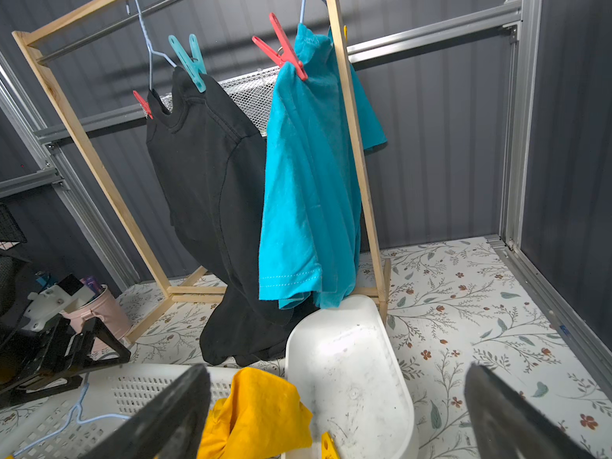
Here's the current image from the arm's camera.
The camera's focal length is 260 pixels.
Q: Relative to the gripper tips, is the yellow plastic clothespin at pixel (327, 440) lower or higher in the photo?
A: Lower.
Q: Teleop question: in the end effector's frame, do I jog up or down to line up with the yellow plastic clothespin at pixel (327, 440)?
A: Down.
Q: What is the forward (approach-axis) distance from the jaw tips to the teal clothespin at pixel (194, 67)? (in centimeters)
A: 29.6 cm.
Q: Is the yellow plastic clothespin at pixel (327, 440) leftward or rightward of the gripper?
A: Left.
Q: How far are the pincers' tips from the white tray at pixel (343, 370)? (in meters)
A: 0.386 m.
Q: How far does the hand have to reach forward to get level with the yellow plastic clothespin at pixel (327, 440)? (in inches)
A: 5.2 in.
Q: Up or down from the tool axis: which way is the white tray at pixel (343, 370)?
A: Down.
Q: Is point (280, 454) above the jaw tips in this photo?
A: No.
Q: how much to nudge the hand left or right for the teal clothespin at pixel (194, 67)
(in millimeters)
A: Left 177 mm.
